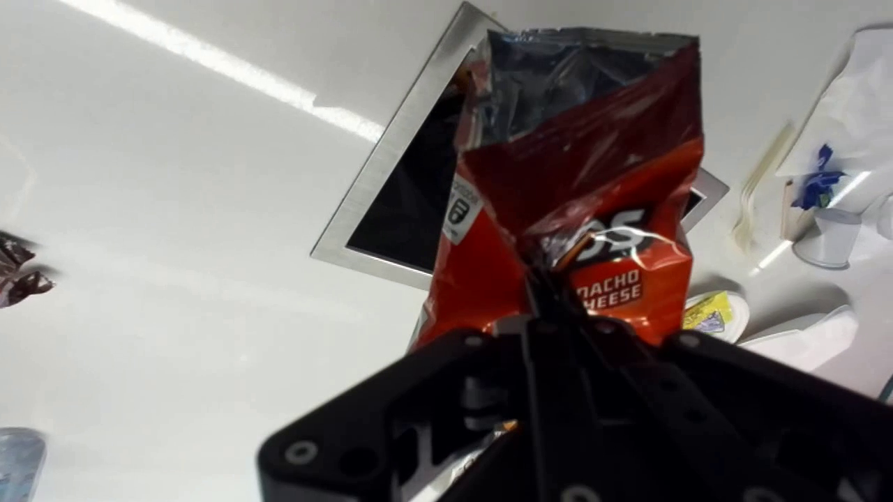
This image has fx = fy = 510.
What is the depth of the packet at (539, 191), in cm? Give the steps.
Physical size ≈ 6.9 cm
Edges: (452, 182), (684, 206)
Apparent size = √((684 − 452)² + (206 − 182)²) = 233 px
Depth = focal length × physical size / apparent size = 510 × 6.9 / 233 = 15.1 cm
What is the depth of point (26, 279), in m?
0.292
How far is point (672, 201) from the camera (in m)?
0.149
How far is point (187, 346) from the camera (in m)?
0.370
